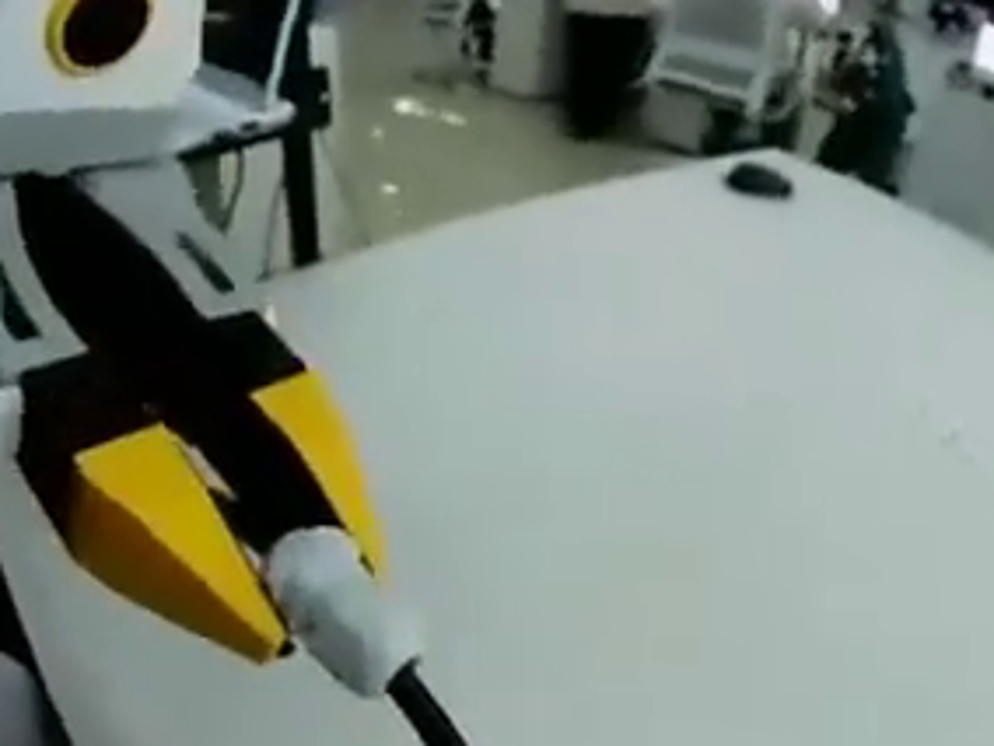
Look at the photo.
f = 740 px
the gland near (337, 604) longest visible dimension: 3.1 cm
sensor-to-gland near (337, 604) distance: 12.4 cm
